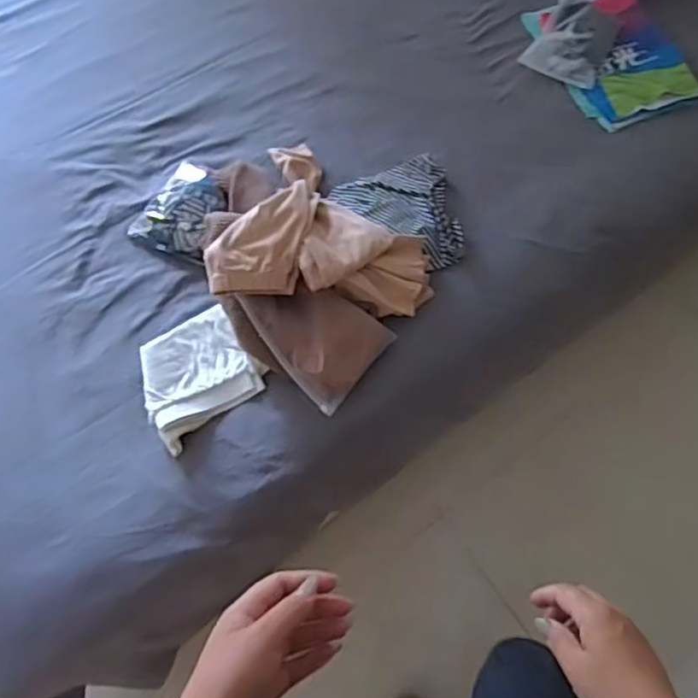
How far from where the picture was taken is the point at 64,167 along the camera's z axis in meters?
1.343

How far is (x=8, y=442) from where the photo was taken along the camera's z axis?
1.126 m

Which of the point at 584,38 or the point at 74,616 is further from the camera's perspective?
the point at 584,38

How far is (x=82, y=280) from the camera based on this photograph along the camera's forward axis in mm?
1245

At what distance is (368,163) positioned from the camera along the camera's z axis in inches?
50.87

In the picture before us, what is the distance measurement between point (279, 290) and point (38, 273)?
0.464 m

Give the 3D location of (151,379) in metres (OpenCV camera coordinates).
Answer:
(-0.306, 0.040, 1.125)

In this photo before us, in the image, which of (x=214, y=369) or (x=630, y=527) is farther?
(x=630, y=527)

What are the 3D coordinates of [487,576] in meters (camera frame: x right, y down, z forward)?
(0.295, 0.462, 1.415)

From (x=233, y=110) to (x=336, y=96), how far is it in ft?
0.703

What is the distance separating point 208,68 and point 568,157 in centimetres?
78.9

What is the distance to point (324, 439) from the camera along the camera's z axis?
1087 millimetres

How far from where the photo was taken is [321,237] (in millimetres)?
1109

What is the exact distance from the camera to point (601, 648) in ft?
1.715

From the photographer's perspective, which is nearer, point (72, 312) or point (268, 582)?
point (268, 582)

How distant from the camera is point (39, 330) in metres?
1.207

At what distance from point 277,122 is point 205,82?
0.625 feet

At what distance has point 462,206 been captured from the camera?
1.230 meters

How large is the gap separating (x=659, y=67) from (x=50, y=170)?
126.4cm

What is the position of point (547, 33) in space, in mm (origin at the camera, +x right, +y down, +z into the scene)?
(433, -692, 1330)

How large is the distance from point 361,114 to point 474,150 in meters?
0.252

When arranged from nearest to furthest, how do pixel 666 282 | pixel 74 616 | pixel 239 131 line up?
pixel 74 616 → pixel 239 131 → pixel 666 282

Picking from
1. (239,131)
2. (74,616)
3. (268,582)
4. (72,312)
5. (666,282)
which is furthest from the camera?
(666,282)
